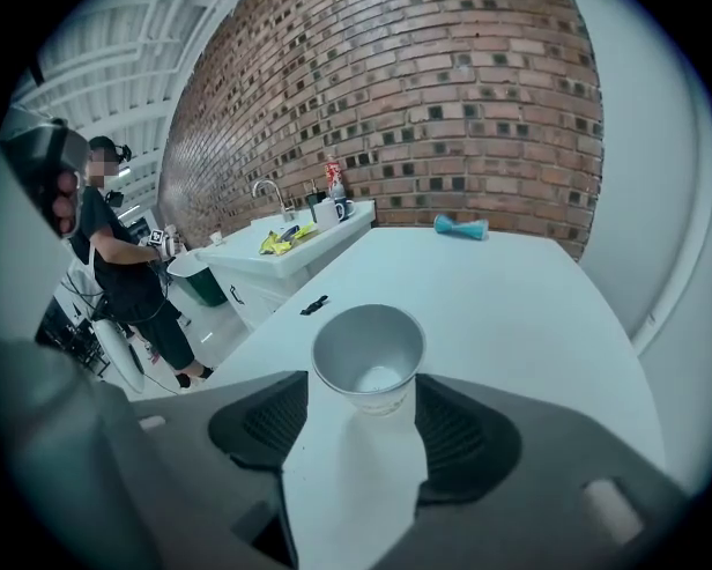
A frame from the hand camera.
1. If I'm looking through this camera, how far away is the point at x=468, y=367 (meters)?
Around 0.158 m
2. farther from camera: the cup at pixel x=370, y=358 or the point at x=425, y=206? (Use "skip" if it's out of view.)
The point at x=425, y=206
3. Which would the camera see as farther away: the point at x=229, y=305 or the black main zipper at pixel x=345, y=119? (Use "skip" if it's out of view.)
skip
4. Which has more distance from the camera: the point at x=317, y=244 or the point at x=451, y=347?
The point at x=317, y=244
